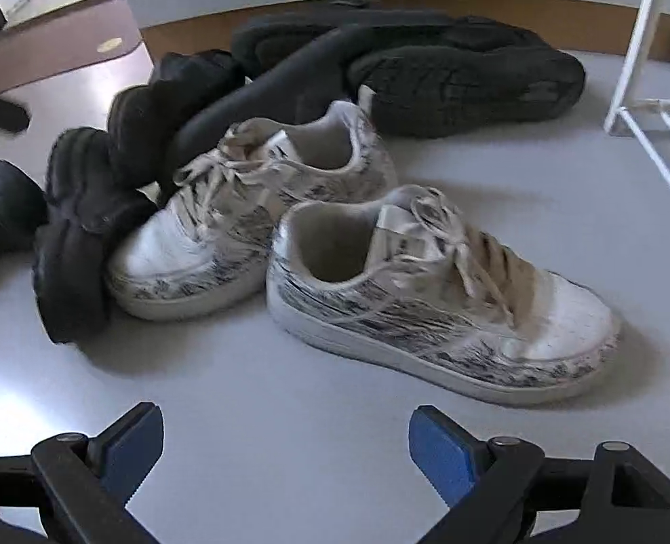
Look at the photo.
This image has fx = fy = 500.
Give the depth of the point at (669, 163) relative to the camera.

51.0 centimeters

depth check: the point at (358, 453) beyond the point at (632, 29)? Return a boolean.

false

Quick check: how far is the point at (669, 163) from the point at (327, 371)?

48.2 centimeters

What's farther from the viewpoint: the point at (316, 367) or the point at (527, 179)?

the point at (527, 179)

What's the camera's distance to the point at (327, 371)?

43.2 centimeters

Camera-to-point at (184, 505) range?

37.4 centimeters

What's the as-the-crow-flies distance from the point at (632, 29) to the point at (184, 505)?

82.6 centimeters

